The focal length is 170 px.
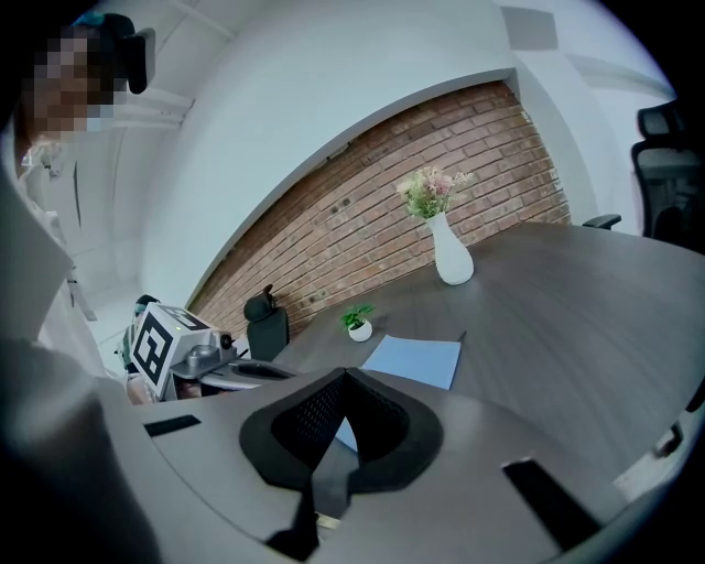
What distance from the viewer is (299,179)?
0.703 metres

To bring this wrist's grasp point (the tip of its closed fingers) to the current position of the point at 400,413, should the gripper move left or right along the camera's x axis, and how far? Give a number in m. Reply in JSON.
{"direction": "right", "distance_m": 0.028}

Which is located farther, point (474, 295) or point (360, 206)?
point (360, 206)

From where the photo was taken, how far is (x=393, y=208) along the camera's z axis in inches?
27.03

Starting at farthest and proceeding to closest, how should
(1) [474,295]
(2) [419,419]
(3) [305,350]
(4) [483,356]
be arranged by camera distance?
(3) [305,350]
(1) [474,295]
(4) [483,356]
(2) [419,419]

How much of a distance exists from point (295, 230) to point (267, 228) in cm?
20.6

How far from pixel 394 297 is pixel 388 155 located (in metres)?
0.619

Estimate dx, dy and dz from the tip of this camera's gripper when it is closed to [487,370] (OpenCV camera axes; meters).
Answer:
(0.193, 0.060, 0.065)

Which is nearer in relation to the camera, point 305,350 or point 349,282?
point 305,350

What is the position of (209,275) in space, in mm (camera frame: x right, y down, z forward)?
(-1169, -92, 1156)

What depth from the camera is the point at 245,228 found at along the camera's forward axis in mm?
853

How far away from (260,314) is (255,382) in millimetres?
886

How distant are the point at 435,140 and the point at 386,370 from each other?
34.54 inches

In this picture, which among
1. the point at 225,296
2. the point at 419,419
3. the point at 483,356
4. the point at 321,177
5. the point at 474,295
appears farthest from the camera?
the point at 225,296

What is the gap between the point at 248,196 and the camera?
2.357 ft

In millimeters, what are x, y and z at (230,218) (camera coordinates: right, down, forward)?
(-677, -391, 795)

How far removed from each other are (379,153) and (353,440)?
922 millimetres

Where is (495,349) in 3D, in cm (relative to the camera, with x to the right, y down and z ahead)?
(21.5, 9.3, 19.0)

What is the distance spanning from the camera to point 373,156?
630 millimetres

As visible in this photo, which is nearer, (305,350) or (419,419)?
(419,419)

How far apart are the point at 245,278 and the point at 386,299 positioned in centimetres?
100.8

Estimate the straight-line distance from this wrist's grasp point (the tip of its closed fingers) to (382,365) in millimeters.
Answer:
225

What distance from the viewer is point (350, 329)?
423 mm

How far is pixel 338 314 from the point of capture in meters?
0.743

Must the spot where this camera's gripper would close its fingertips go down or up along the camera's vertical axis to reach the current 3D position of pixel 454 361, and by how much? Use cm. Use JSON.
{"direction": "down", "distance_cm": 5.9}

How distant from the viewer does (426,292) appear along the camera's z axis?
0.486m

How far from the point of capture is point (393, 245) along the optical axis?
0.738 meters
